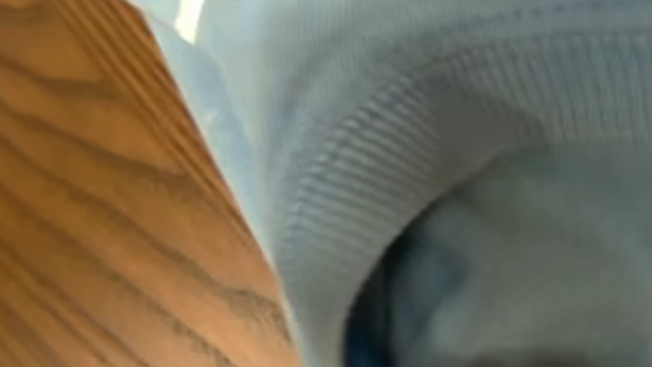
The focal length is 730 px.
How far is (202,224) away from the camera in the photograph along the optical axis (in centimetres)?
17.8

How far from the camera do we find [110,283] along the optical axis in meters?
0.188

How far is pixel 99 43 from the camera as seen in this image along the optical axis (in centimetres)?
18.6

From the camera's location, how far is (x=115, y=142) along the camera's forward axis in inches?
7.31

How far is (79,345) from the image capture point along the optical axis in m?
0.192

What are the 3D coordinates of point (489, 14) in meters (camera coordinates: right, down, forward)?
(0.021, -0.022, 0.093)

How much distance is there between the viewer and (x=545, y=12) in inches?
3.61

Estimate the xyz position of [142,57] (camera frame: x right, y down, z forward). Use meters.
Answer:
(-0.047, -0.032, 0.182)

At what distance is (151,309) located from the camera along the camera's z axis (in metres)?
0.184

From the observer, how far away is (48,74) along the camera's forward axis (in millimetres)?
192

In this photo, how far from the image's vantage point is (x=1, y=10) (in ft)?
0.644

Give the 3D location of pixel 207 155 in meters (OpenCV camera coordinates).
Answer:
(-0.029, -0.007, 0.177)
